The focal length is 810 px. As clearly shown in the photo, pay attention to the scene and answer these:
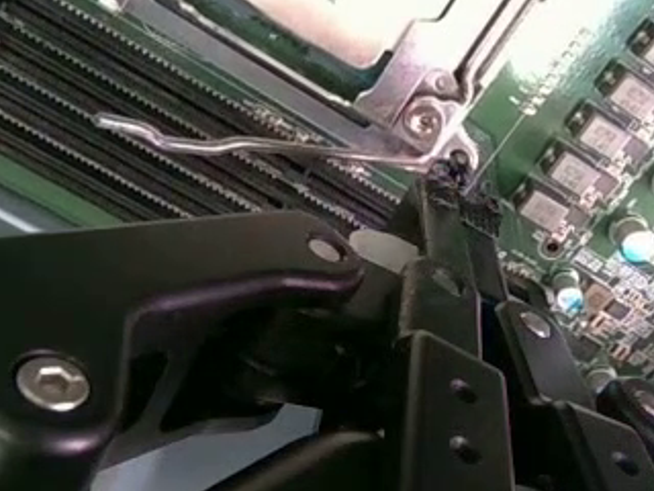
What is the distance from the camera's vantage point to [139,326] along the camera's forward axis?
0.279 ft

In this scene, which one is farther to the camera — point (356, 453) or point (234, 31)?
point (234, 31)

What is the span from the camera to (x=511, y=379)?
0.110m

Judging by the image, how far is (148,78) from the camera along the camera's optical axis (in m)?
0.177

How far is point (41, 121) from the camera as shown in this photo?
0.183 metres

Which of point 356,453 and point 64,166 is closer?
point 356,453

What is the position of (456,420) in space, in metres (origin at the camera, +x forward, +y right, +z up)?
(0.086, 0.014, -0.019)

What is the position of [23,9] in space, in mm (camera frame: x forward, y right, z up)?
(171, -62, 48)

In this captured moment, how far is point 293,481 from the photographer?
0.079 meters

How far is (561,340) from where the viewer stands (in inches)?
4.81

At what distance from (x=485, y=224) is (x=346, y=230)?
0.149 feet

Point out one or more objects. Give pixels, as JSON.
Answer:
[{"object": "thin wire locking lever", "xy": [244, 142]}]

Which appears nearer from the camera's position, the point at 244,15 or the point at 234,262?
the point at 234,262

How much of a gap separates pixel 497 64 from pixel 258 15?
50 mm

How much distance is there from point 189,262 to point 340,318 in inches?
0.94

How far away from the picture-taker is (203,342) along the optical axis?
9.9cm

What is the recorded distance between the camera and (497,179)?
0.600ft
